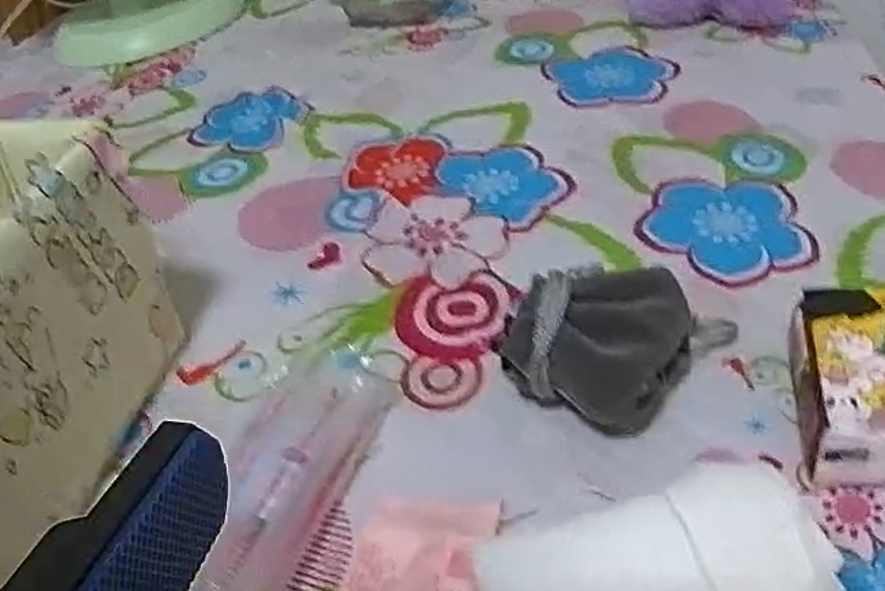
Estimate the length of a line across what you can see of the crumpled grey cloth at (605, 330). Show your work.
Actual size ~ 5.6 cm
Endpoints: (554, 406), (650, 266)
Size in the image = sqrt((650 - 554)**2 + (406 - 266)**2) = 170 px
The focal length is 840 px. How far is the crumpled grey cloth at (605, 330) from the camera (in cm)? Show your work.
Depth = focal length * actual size / size in the image = 840 * 5.6 / 170 = 27.7 cm
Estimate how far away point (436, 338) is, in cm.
30.9
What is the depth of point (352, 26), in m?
0.610
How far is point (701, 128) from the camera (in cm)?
45.0
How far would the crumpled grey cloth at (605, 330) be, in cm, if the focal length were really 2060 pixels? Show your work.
Depth = focal length * actual size / size in the image = 2060 * 5.6 / 170 = 67.9 cm
